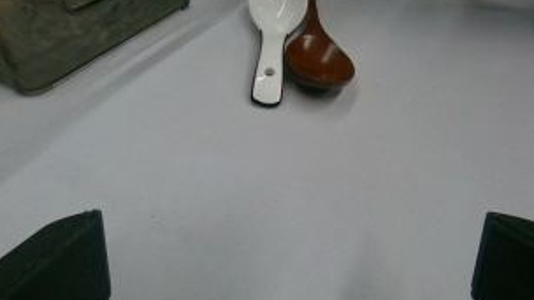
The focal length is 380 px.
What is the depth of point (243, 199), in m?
0.169
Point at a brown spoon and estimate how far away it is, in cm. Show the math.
Position in the image: (318, 62)
Edges: (285, 60), (330, 36)
Apparent size = √((330 - 285)² + (60 - 36)²) = 51 px
Physical size ≈ 3.0 cm
Depth = focal length · physical size / apparent size = 380 · 3.0 / 51 = 22.4 cm
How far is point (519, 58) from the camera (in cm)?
28.3
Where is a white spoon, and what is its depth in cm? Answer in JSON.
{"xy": [271, 42], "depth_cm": 23.4}
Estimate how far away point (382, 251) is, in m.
0.158
